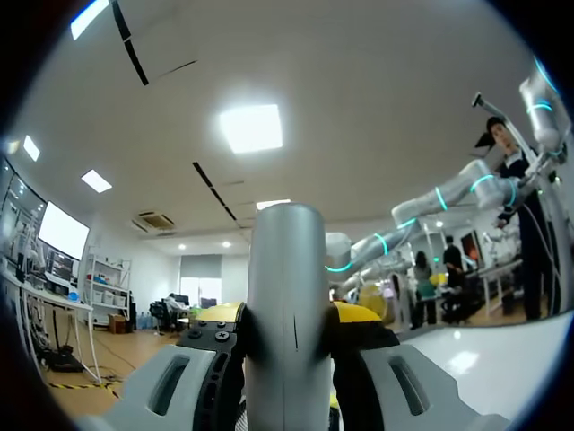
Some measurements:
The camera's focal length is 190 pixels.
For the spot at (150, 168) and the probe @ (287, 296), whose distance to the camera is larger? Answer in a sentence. Between the spot at (150, 168) and the probe @ (287, 296), the more distant from the lens is the spot at (150, 168).
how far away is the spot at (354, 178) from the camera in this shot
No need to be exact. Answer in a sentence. The depth of the spot at (354, 178) is 2.8 m.
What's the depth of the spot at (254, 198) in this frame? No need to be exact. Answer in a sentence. The spot at (254, 198) appears at a camera distance of 3.2 m.
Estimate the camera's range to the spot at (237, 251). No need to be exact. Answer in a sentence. Judging by eye, the spot at (237, 251) is 5.3 m from the camera.
